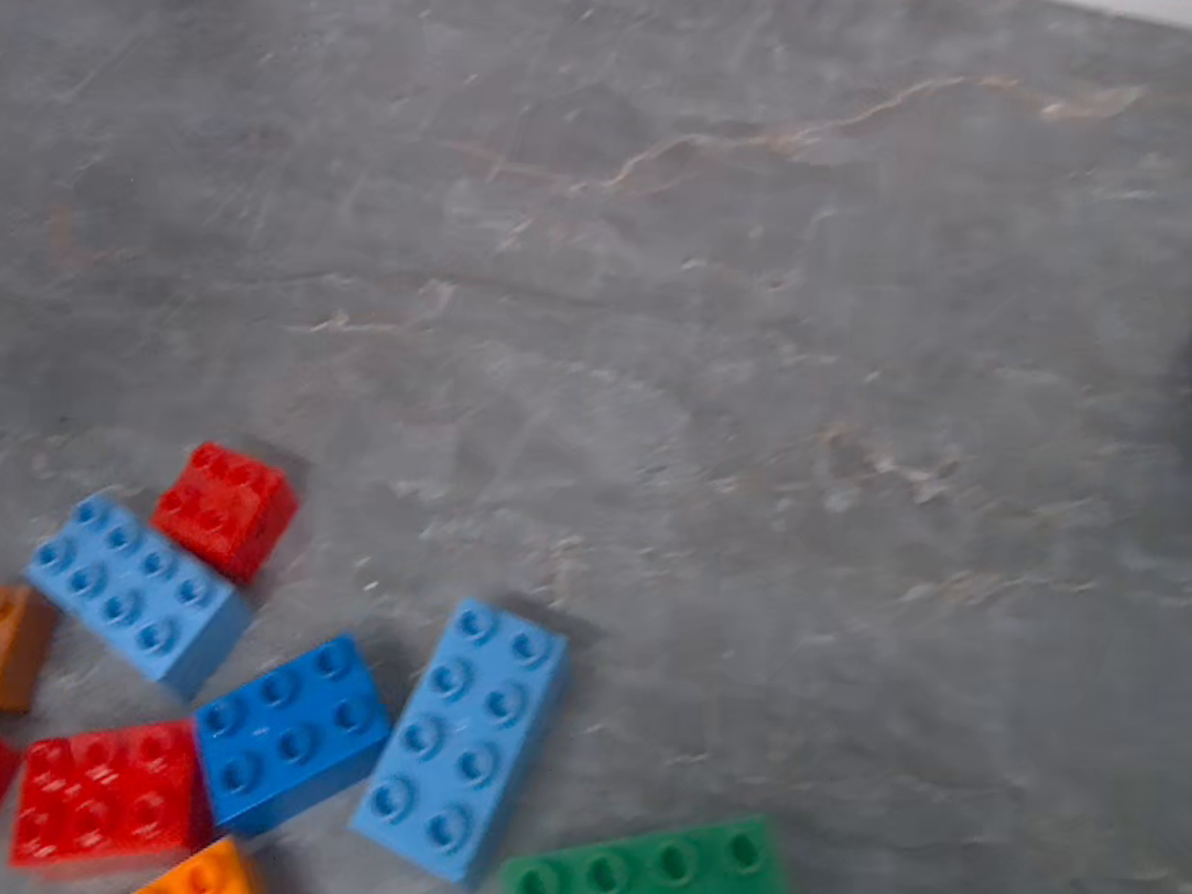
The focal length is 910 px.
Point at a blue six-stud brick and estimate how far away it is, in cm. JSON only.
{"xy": [293, 738], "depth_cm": 24.2}
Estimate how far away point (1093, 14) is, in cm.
36.1
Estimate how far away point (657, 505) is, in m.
0.281
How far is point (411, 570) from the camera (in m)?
0.284
